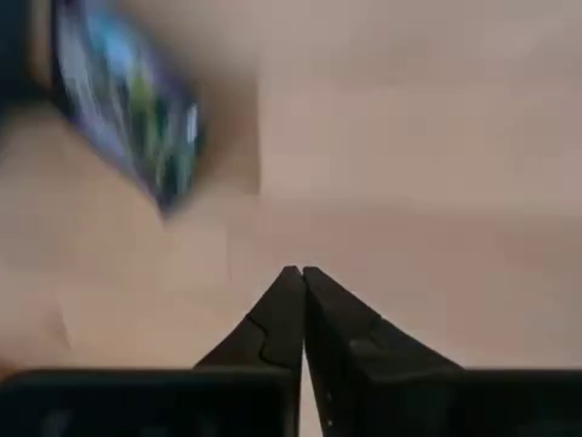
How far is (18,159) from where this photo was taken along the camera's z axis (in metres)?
0.167

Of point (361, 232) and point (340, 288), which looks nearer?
point (340, 288)

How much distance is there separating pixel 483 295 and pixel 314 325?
81mm

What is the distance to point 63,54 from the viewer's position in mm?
142

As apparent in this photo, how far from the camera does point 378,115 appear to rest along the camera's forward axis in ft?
0.414

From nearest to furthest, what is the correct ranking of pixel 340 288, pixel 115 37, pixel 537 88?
pixel 340 288 → pixel 537 88 → pixel 115 37

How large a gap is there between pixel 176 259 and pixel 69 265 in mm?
60

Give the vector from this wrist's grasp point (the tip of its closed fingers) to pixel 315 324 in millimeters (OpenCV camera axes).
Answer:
(1, 5, -23)

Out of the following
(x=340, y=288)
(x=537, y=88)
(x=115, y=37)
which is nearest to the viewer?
(x=340, y=288)

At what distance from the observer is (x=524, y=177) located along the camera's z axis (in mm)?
123

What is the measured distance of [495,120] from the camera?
0.119m

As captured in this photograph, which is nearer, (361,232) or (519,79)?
(519,79)

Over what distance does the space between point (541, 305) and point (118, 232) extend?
166 millimetres

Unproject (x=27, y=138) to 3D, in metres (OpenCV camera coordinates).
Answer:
(-0.114, -0.034, 0.162)

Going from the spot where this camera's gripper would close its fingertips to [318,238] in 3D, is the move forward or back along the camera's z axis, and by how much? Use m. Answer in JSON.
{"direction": "forward", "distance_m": 0.038}

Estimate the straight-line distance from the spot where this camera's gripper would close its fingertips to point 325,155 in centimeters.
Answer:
4.8

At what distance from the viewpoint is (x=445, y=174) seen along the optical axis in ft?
0.421

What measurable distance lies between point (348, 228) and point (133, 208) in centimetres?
8.9

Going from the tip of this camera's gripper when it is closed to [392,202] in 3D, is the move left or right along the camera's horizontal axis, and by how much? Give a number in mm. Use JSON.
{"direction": "right", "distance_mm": 29}

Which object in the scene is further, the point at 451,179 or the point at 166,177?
the point at 166,177

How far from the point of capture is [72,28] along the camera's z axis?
138mm

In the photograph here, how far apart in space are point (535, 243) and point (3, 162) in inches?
8.47

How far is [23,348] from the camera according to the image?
218 mm

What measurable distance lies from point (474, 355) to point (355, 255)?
5.9 centimetres

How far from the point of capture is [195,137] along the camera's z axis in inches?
5.63

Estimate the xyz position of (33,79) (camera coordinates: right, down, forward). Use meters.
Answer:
(-0.105, -0.056, 0.153)

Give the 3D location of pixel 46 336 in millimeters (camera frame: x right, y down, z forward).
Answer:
(-135, 65, 208)
